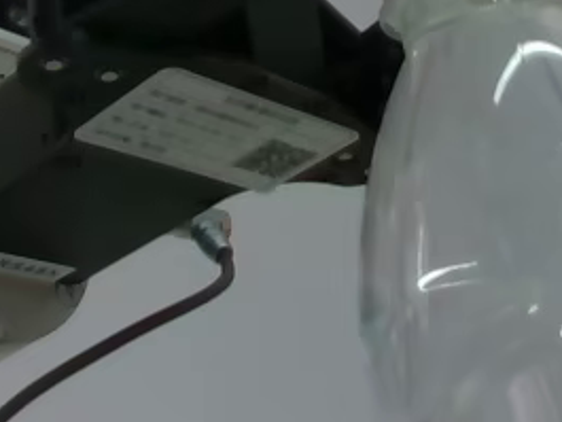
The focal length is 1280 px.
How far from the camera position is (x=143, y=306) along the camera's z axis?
81.7 cm

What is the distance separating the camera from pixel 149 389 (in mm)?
821

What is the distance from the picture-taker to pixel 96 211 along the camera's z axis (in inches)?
8.54

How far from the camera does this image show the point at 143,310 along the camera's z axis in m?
0.817

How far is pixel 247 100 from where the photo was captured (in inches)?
7.51

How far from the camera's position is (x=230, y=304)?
0.838 meters

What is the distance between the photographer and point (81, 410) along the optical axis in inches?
31.77

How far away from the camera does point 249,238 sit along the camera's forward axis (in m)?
0.843

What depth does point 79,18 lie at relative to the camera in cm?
17.2

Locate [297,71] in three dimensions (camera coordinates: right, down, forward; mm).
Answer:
(3, -21, 192)

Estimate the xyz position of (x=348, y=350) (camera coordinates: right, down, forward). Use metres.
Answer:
(0.046, 0.094, 0.869)
